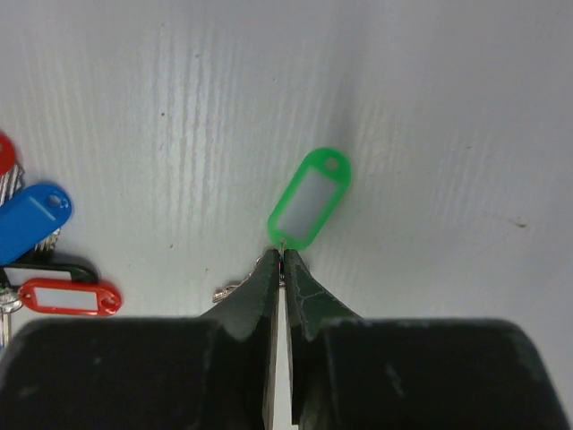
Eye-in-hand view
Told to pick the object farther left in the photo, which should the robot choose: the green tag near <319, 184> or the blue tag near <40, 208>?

the blue tag

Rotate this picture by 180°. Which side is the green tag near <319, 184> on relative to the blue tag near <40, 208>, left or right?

left

